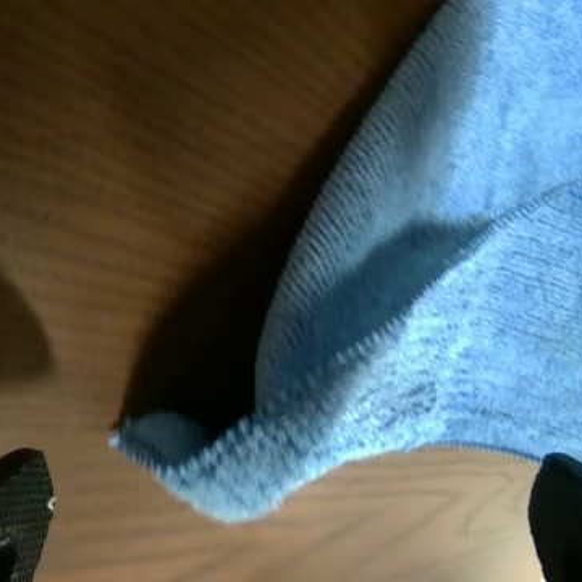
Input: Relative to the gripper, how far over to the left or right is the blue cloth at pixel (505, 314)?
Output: Something like 0.080m right.
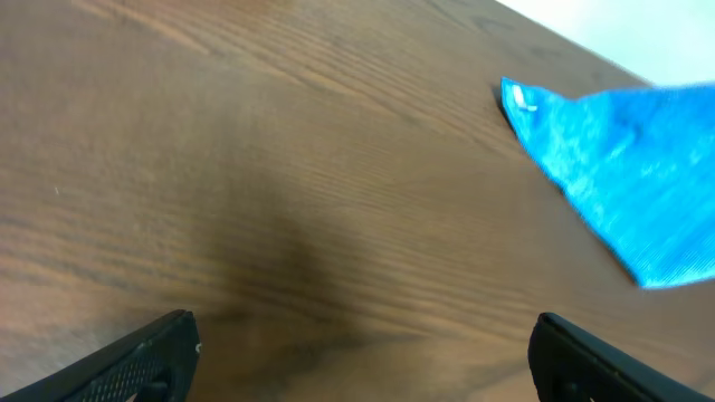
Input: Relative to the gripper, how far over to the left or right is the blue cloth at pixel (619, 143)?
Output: Something like 0.271m right.
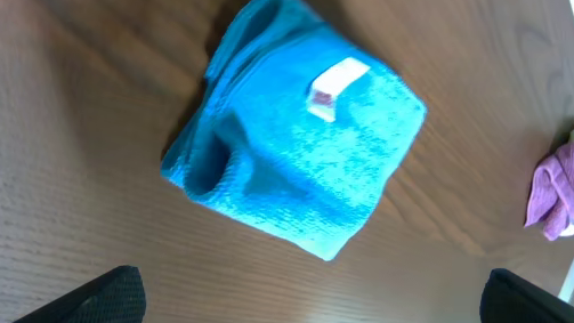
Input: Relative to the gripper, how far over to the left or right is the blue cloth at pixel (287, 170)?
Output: Something like 0.011m left.
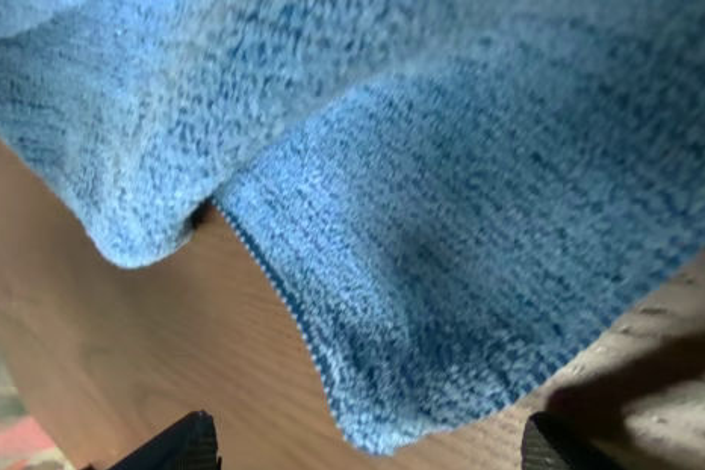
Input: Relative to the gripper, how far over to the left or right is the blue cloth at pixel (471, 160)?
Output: Something like 0.019m right.
